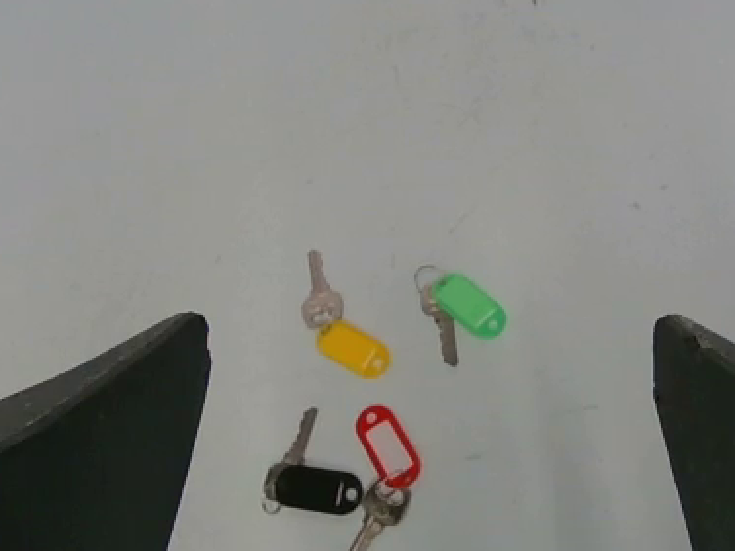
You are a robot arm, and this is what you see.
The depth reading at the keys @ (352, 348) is 438 millimeters.
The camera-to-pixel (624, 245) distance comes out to 414 millimeters.
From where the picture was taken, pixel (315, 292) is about 467 millimeters away.
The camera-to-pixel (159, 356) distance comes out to 128 millimeters.
